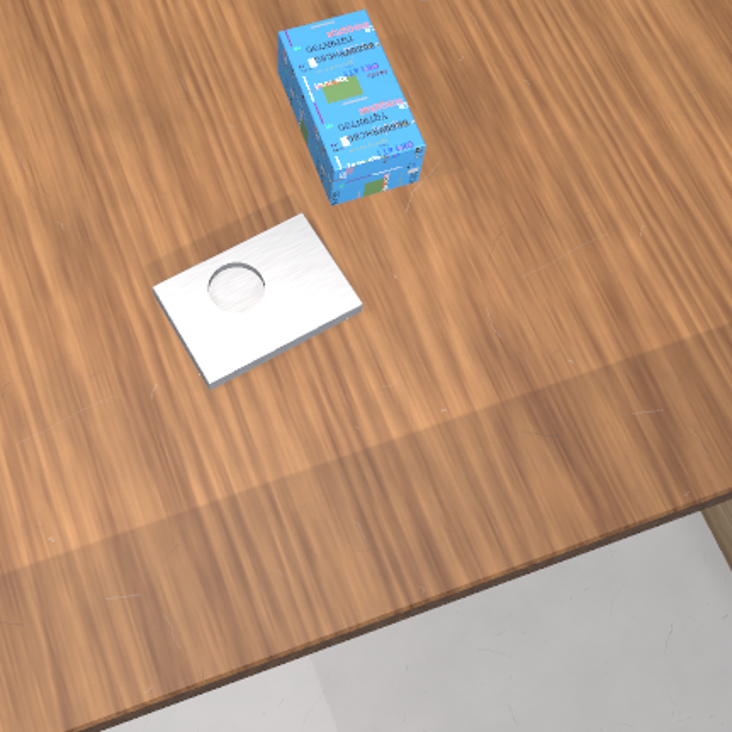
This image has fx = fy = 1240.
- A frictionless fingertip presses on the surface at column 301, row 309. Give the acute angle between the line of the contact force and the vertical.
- 0°.
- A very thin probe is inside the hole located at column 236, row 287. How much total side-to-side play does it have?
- 0.03 meters.
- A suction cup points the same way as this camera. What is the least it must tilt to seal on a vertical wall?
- 67°.
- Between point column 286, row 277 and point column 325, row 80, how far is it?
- 0.12 meters.
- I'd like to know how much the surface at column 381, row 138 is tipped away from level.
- 0°.
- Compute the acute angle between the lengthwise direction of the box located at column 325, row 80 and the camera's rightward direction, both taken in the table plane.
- 70°.
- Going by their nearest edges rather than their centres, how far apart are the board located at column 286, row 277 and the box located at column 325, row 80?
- 0.02 meters.
